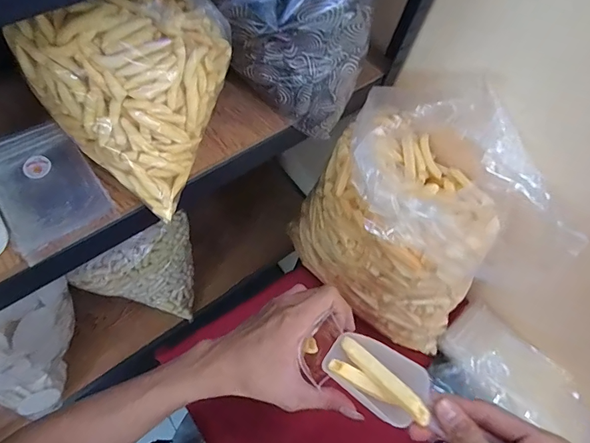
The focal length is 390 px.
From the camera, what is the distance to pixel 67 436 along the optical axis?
36.0cm

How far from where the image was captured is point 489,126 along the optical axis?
53.4cm

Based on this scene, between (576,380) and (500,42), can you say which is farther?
(576,380)

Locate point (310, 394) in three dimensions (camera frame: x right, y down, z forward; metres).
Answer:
(0.011, 0.159, 0.386)

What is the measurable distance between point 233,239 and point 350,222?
0.511 meters

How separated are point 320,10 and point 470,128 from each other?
0.261 meters

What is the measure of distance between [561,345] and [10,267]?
761mm

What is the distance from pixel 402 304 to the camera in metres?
0.608

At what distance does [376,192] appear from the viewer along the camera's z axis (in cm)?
44.9

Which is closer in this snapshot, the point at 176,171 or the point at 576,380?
the point at 176,171

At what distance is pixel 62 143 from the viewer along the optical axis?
1.450 ft

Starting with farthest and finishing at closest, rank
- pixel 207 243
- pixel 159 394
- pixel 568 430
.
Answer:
pixel 207 243
pixel 568 430
pixel 159 394

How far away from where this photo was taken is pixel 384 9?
1.900 ft

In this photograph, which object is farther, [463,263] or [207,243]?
[207,243]

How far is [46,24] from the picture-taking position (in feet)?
1.035

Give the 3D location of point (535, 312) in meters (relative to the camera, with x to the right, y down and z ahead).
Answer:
(0.369, 0.137, 0.682)

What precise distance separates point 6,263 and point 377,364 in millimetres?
372

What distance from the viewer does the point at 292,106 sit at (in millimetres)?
496

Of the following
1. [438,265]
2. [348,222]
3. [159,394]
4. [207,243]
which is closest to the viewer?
[159,394]

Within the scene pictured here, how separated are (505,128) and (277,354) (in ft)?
1.295

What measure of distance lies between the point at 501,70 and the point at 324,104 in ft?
0.701

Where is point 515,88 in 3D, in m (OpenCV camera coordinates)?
(0.261, -0.162, 0.498)

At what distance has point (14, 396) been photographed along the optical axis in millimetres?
672
